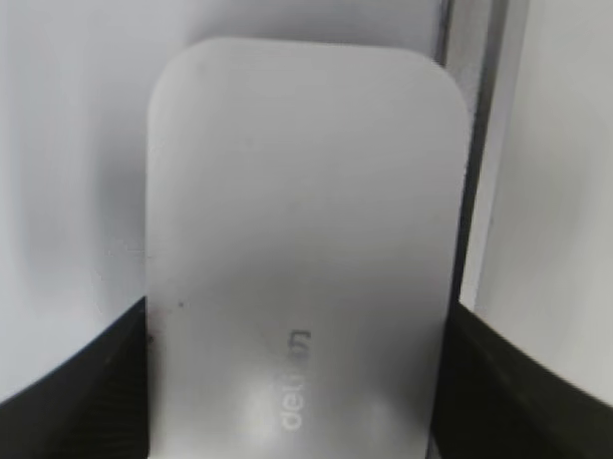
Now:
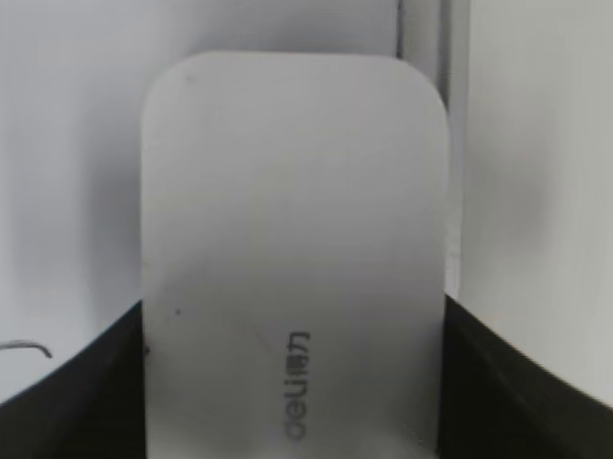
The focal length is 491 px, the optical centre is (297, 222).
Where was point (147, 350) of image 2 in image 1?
on the gripper
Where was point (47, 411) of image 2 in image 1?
on the gripper
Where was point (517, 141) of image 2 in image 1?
out of view
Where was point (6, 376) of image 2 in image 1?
out of view
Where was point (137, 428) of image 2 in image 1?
on the gripper
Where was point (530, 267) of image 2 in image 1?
out of view
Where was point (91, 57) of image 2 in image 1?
out of view
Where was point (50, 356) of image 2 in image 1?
out of view
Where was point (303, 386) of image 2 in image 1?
moved
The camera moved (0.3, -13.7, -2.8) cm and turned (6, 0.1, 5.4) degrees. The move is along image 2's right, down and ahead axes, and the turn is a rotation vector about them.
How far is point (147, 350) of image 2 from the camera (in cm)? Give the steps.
In image 1: it moves with the camera, so can't triangulate
Depth by eye: about 9.4 cm
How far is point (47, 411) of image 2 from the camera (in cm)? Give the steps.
In image 1: it moves with the camera, so can't triangulate
Depth by eye: about 7.1 cm
